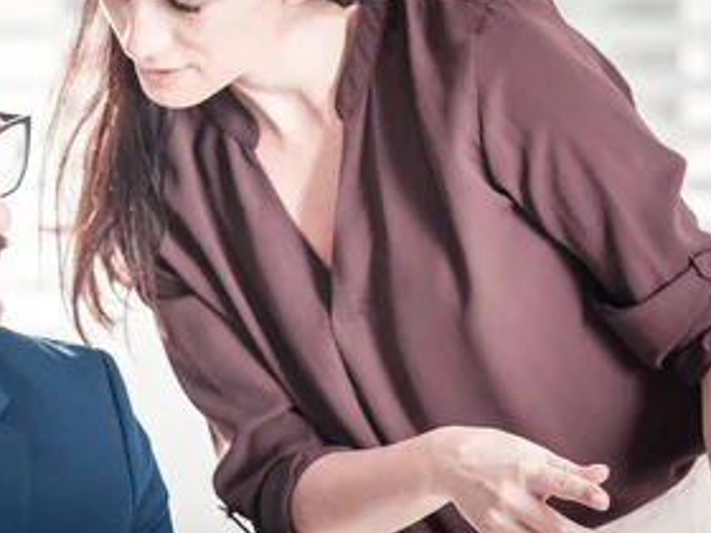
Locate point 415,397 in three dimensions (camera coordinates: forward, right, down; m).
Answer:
(2.12, 0.06, 0.13)

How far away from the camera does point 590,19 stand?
2.25 m

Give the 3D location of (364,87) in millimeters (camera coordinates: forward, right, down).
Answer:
(2071, 9, -180)

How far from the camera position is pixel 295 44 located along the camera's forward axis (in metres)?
2.05

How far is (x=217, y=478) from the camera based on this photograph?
2170 mm

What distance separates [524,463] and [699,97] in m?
0.48

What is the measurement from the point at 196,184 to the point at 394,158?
204 mm

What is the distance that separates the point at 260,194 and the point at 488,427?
34 centimetres

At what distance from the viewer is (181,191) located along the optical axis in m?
2.10

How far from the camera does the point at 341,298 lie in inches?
82.2

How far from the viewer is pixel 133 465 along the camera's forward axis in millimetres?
2143

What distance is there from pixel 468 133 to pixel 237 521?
0.48m

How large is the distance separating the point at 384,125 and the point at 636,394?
1.25 ft

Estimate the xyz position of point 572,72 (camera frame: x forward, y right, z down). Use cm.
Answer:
(209, 22, -20)

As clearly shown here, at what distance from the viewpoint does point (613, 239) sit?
208 centimetres

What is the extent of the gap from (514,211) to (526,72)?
14cm

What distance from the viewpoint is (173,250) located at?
2106 mm

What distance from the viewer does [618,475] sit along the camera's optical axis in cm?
216
